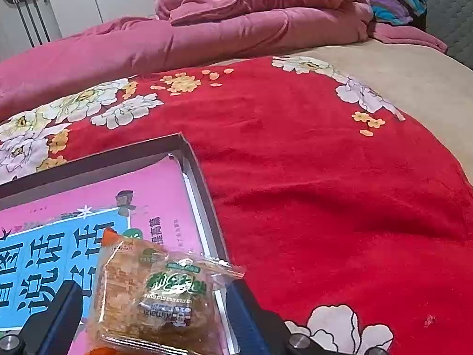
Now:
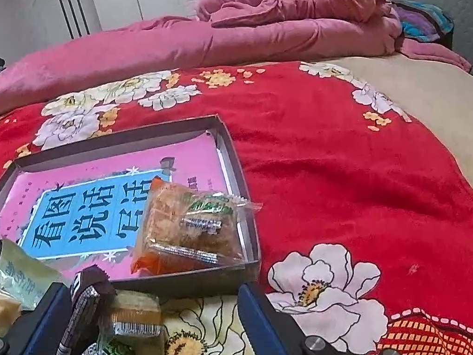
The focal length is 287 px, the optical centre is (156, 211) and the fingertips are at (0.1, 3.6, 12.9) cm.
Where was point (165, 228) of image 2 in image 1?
[121, 308]
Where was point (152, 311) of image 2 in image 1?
out of view
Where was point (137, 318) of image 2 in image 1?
out of view
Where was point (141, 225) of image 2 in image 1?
[94, 292]
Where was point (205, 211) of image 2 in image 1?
[169, 291]
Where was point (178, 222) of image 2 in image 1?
[135, 304]
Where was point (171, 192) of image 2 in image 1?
[126, 252]
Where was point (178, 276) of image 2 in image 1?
out of view
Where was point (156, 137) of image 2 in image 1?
[111, 165]
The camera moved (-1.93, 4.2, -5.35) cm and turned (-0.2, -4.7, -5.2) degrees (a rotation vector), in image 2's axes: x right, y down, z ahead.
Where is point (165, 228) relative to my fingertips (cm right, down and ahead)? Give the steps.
Same point in image 1: (121, 308)
Lens distortion: small
With the camera's turn undone = (121, 308) rotated by (0.2, 4.7, 5.2) degrees = (136, 304)
Parallax in y = 304 − 228 = 76 px
Pixels from centre = 304 − 211 = 93 px
Depth = (focal length × move down − pixels from centre × move ahead) / parallax = (287 × 4.2 − 93 × (-5.35)) / 76 = (1205.4 − (-497.55)) / 76 = 1702.95 / 76 = 22.4 cm
Right of the camera = (x − centre x) × depth / focal length = (165 − 156) × 22.4 / 287 = 0.7 cm
Down from the camera = (y − centre y) × depth / focal length = (228 − 211) × 22.4 / 287 = 1.3 cm
Offset = (right, down, depth) − fingertips = (0.7, 1.3, 22.4) − (0.1, 3.6, 12.9) = (0.6, -2.3, 9.5) cm
Would the fingertips close on that exact spot? no
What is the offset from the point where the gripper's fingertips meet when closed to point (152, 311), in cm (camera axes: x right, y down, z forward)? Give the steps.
Same point in image 1: out of view, so can't triangulate
Estimated depth ≈ 17.7 cm
Right of the camera ≈ -0.3 cm
Down from the camera ≈ 6.5 cm
Offset = (right, down, depth) − fingertips = (-0.3, 6.5, 17.7) − (0.1, 3.6, 12.9) = (-0.4, 2.9, 4.8) cm
Would the fingertips close on that exact spot? no
